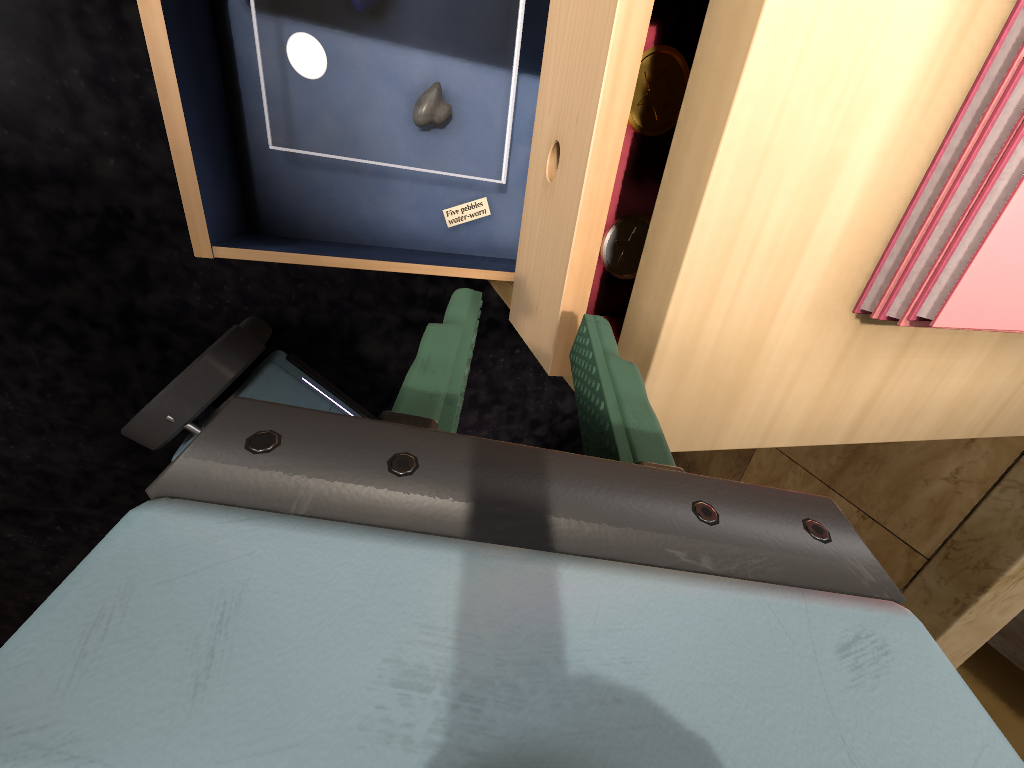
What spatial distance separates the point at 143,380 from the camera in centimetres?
102.5

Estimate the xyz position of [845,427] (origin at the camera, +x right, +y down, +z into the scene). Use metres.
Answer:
(0.230, 0.030, 0.266)

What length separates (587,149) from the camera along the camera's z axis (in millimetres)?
187

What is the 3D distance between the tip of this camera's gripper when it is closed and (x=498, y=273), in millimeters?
327

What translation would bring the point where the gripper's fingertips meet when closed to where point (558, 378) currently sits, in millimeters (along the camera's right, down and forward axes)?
(154, 4, 1178)

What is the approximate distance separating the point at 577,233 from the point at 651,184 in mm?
140

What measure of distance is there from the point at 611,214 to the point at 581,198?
119 mm

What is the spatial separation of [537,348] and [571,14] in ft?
0.60

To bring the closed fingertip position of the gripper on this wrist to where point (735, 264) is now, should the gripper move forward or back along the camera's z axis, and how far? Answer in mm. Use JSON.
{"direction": "forward", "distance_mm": 35}

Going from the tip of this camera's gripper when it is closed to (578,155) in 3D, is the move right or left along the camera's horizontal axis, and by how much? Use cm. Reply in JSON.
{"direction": "right", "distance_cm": 2.8}

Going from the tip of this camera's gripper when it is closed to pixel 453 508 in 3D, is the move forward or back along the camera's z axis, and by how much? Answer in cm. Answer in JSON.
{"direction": "back", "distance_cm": 9.5}

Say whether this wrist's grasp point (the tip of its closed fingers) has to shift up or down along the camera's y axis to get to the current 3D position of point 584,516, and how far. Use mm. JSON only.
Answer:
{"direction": "down", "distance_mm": 43}

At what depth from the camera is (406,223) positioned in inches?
19.75

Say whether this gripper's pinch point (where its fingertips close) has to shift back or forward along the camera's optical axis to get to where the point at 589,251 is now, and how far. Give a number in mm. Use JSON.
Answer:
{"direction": "forward", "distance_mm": 56}

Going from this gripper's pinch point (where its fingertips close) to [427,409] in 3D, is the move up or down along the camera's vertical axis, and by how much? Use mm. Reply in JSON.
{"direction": "down", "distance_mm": 29}

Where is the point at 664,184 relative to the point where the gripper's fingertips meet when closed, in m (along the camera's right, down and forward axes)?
(0.070, -0.077, 0.042)

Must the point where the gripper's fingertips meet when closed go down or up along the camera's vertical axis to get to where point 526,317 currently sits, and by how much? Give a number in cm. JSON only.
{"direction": "up", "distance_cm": 2.5}

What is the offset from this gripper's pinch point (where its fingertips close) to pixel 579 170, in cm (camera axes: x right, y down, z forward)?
(2.8, -8.5, 4.5)

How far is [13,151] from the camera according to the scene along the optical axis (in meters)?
0.78

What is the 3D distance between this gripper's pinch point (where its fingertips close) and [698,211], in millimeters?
95
